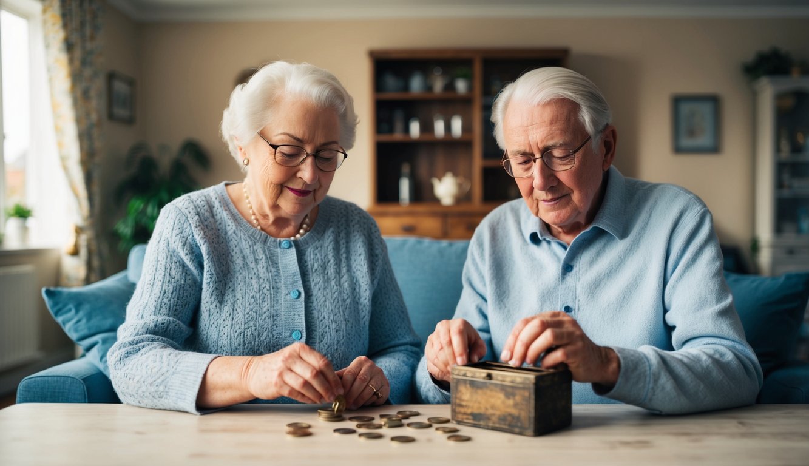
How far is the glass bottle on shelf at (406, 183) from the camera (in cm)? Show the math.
Endpoints: (405, 161), (405, 205)
Real size ≈ 38.8 cm
Size in the image = 205 - 161 = 44 px
Focal length ≈ 660 px
Distance = focal length · real size / size in the image = 660 · 38.8 / 44 = 582.0 cm
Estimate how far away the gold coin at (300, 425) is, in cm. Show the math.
Endpoints: (286, 425), (311, 425)
Real size ≈ 3.9 cm
Size in the image = 311 - 286 = 25 px
Distance = focal length · real size / size in the image = 660 · 3.9 / 25 = 103.0 cm
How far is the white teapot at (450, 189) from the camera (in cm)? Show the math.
Endpoints: (432, 188), (470, 188)
Real size ≈ 32.5 cm
Size in the image = 470 - 432 = 38 px
Distance = focal length · real size / size in the image = 660 · 32.5 / 38 = 564.5 cm
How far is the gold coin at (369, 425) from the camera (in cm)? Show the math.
Endpoints: (356, 425), (382, 425)
Real size ≈ 4.1 cm
Size in the image = 382 - 356 = 26 px
Distance = focal length · real size / size in the image = 660 · 4.1 / 26 = 104.1 cm
